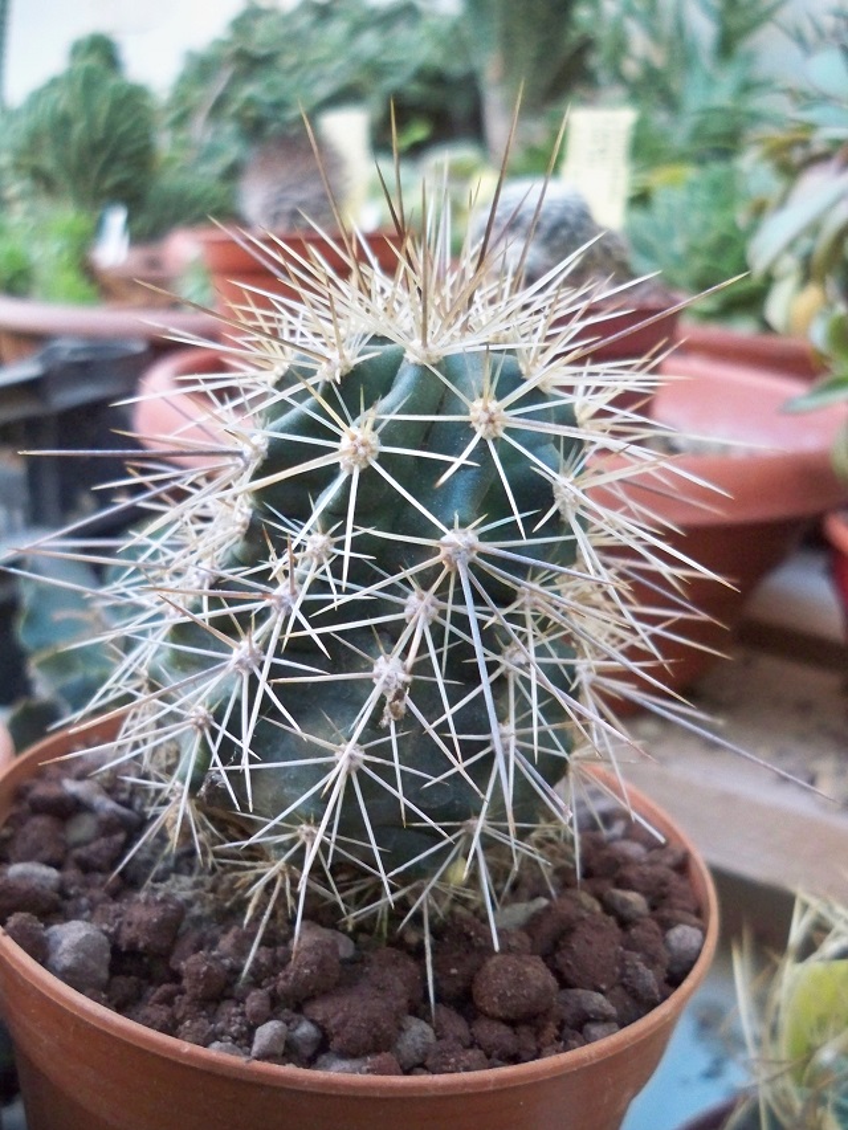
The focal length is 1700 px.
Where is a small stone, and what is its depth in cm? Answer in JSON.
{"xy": [514, 987], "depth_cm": 21.8}
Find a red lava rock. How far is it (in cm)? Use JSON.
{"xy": [355, 1022], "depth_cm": 21.1}
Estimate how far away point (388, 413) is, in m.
0.210
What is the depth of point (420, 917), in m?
0.234
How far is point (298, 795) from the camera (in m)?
0.215
